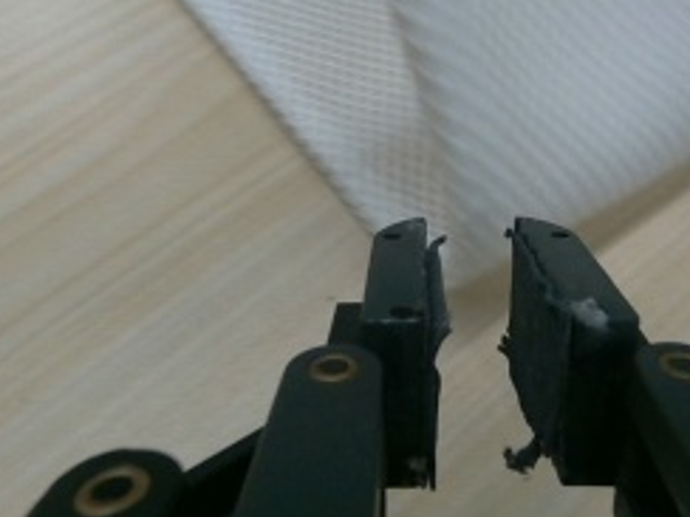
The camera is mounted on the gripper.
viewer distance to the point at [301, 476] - 5.9 centimetres
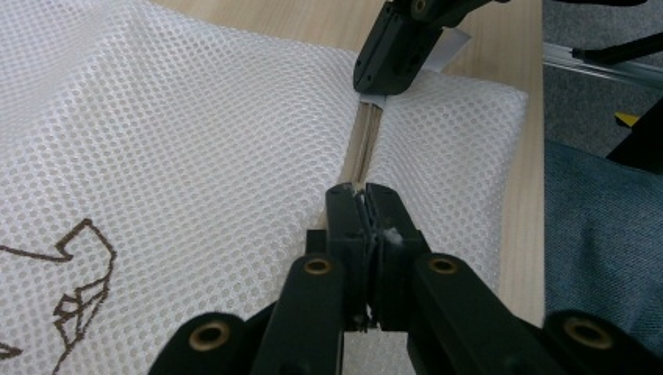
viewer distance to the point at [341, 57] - 17.9 centimetres
